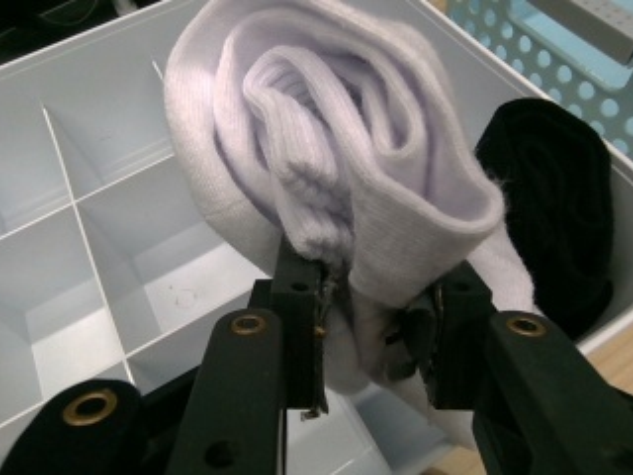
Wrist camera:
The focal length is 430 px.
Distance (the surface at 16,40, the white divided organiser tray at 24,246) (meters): 1.68
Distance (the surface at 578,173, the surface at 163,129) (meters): 0.23
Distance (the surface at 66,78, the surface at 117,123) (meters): 0.04
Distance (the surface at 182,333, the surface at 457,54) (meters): 0.17
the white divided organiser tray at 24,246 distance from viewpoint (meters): 0.19
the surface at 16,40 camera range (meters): 1.46
